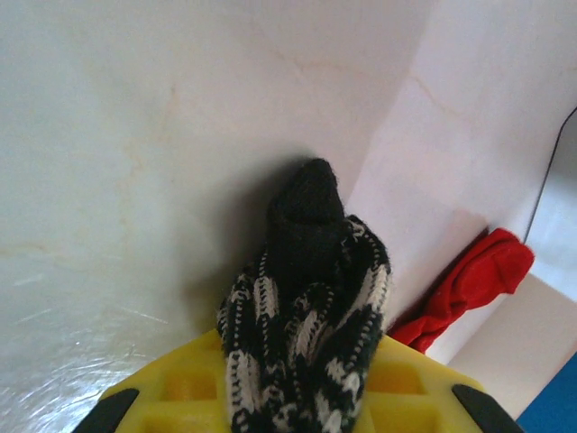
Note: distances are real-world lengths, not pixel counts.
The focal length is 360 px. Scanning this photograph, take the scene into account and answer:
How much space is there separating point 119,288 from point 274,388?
0.04m

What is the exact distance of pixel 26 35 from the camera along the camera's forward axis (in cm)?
4.0

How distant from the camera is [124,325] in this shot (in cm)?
7.5

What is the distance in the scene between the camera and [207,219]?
7.4 cm

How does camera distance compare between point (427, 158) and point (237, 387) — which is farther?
point (427, 158)

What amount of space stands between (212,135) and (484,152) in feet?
0.45

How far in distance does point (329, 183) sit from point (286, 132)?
0.047ft

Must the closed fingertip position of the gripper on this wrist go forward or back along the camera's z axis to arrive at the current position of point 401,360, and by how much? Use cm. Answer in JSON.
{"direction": "back", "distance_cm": 2.3}

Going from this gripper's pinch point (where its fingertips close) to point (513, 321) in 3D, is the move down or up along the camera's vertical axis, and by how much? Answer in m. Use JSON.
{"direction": "down", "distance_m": 0.158}

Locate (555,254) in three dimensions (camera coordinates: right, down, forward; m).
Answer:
(0.265, 0.039, 0.349)

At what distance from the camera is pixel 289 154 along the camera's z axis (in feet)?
0.26

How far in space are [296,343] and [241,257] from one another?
0.092 ft

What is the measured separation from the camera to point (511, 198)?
23.4 centimetres

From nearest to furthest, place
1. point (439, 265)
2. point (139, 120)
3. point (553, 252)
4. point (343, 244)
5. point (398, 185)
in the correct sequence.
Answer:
1. point (139, 120)
2. point (343, 244)
3. point (398, 185)
4. point (439, 265)
5. point (553, 252)

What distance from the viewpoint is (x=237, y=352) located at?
2.47 inches

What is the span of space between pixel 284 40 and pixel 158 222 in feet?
0.13

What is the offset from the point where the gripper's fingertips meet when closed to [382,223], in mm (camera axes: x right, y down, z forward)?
(32, -32, 35)

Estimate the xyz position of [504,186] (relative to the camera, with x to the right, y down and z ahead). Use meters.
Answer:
(0.126, -0.017, 0.206)

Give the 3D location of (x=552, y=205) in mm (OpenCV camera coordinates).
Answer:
(214, -9, 285)

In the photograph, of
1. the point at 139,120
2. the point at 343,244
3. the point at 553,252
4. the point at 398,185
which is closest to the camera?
the point at 139,120

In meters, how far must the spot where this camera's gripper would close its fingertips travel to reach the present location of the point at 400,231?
0.07

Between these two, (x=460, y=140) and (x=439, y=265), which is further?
(x=439, y=265)

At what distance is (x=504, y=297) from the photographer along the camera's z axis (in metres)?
0.60

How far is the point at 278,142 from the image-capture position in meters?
0.07

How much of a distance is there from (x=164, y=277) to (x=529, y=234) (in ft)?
1.28

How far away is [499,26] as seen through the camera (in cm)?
10.4
